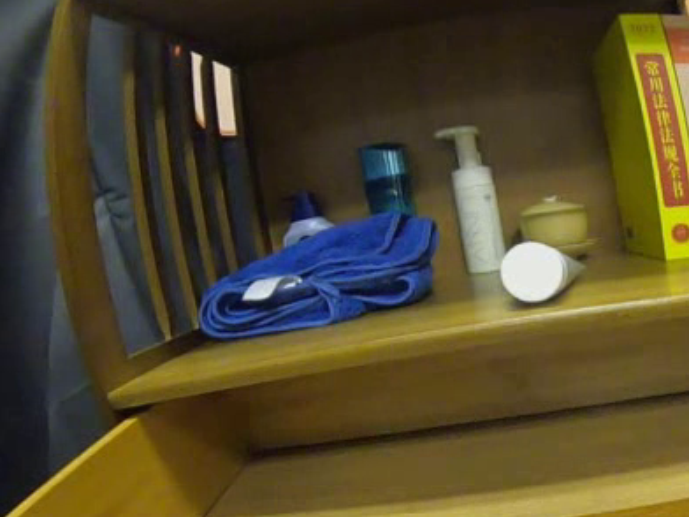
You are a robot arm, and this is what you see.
From the viewpoint of this photo, the white pump bottle @ (477, 203) is 0.619 metres away.
The image puts the spot at (568, 57) at a depth of 0.629 metres.
Of the spot at (171, 208) and the teal cup @ (385, 178), the more distant from the viewpoint is the teal cup @ (385, 178).
Checking the small lidded pot @ (554, 222) against the spot at (617, 382), the farther from the camera turns out to be the small lidded pot @ (554, 222).
The distance from the camera to the soft folded blue towel @ (324, 275) is 0.453 metres.
From the soft folded blue towel @ (324, 275) to the small lidded pot @ (554, 222) it is 0.255 metres.
